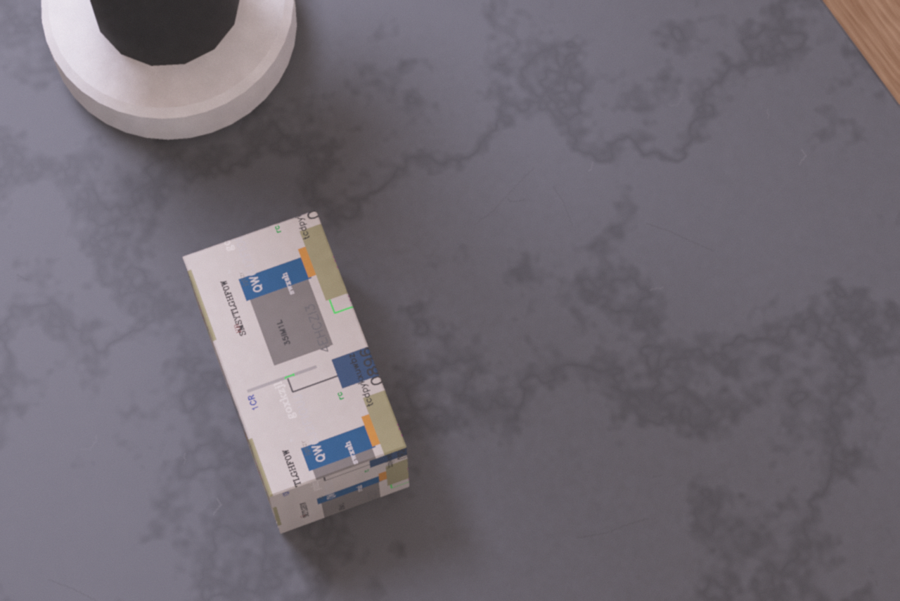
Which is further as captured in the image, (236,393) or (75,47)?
(75,47)

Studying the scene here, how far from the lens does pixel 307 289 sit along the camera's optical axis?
1.108 metres

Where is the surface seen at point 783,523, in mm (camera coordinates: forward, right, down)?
(1150, 160, 107)

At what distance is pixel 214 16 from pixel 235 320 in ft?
0.523

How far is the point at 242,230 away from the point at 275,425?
0.145 metres

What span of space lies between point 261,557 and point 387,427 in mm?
106

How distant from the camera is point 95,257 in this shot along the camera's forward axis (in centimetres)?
119.3

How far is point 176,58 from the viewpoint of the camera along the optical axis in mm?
1180

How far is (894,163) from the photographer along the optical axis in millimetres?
1208

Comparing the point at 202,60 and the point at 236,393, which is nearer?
the point at 236,393

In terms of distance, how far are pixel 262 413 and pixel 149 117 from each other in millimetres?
181

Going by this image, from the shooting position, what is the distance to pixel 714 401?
116.9 centimetres

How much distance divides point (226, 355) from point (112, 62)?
0.181 metres

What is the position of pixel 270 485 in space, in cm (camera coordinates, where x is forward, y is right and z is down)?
(107.9, -8.1, 8.3)

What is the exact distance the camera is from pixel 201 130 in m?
1.204

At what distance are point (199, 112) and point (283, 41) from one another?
5.5 cm

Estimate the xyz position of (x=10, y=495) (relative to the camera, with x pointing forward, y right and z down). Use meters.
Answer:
(1.154, -0.212, 0.094)

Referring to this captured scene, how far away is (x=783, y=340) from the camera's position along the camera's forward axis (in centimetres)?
117.9

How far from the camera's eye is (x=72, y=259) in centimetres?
119.2

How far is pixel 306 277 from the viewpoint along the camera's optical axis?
1.110m
